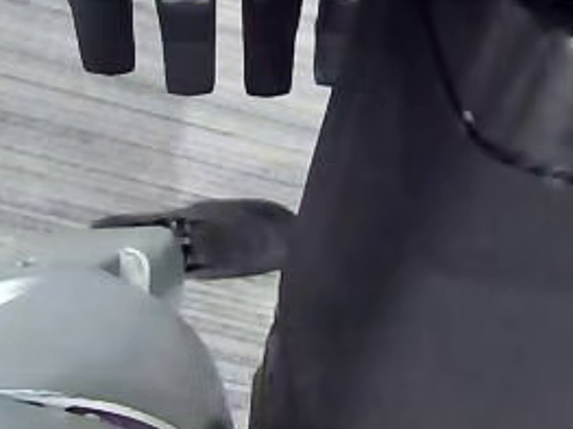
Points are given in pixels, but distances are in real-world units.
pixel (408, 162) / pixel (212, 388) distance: 0.13 meters.
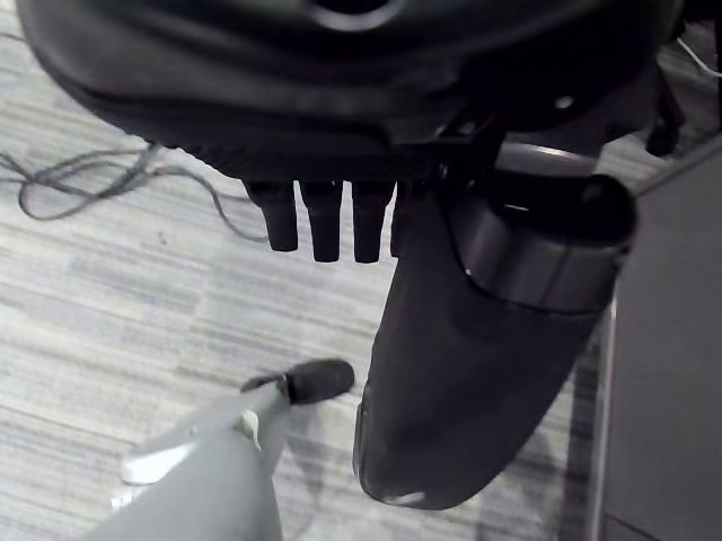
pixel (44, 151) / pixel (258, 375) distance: 0.57 meters.
